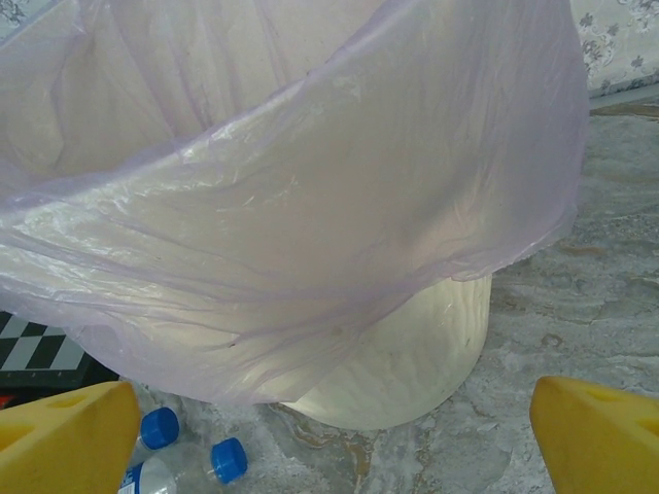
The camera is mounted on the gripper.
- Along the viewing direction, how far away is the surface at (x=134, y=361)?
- 13 centimeters.
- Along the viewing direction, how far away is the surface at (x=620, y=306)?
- 31 centimeters.
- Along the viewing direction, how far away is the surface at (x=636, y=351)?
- 29 centimeters.
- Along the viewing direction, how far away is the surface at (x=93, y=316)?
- 11 centimeters.
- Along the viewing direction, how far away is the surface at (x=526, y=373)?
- 31 centimeters.
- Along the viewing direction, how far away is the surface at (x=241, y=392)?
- 15 centimeters.
